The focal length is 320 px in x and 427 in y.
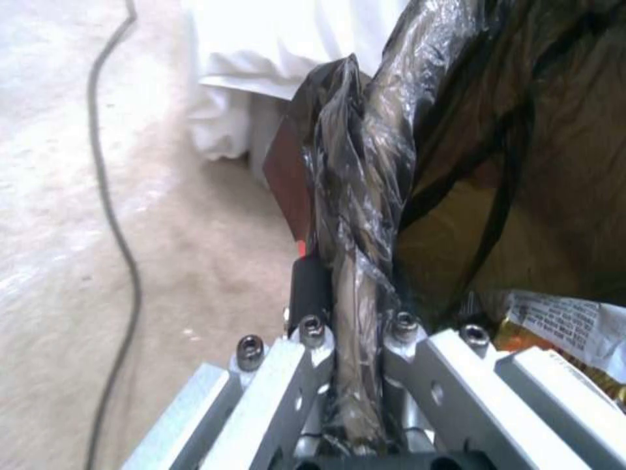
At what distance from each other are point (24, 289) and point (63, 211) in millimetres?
97

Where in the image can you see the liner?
(362,195)

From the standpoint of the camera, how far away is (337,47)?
1.201 feet

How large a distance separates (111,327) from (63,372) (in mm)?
52

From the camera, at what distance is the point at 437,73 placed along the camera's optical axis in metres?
0.132

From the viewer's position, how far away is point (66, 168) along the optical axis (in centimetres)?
46.4

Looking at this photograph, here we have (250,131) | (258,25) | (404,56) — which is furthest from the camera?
(250,131)

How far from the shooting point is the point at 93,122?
0.525m

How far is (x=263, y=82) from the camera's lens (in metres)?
0.416

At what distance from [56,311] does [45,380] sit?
0.190 ft

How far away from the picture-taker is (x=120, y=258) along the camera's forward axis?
15.97 inches

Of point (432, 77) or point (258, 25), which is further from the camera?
point (258, 25)

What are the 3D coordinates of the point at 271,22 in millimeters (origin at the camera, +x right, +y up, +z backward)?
(-47, 188, -370)

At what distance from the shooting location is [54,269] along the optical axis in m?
0.377

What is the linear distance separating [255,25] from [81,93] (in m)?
0.396

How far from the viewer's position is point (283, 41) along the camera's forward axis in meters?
0.371

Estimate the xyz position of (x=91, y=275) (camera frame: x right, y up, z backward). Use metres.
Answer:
(-0.267, -0.034, -0.383)

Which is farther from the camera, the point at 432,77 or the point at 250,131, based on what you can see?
the point at 250,131
